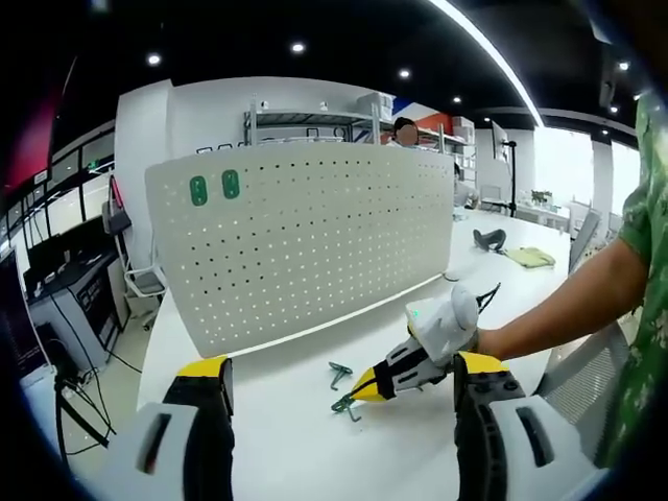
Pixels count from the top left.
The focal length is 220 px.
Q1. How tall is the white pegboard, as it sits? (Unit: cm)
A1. Roughly 35.7 cm.

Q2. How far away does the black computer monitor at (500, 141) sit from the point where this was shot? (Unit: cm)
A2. Roughly 146.2 cm.

